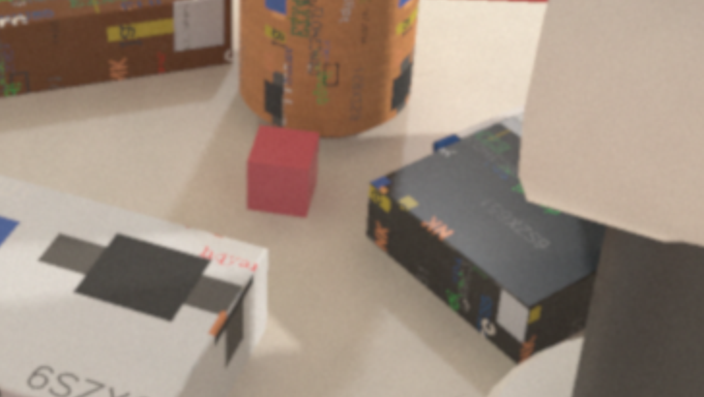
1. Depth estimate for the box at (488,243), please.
498 mm
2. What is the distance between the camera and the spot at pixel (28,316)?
441 mm
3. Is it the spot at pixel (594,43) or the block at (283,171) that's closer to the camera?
the spot at pixel (594,43)
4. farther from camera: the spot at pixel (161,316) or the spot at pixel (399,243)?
the spot at pixel (399,243)
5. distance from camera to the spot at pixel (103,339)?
435 mm
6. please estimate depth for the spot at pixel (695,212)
305 mm
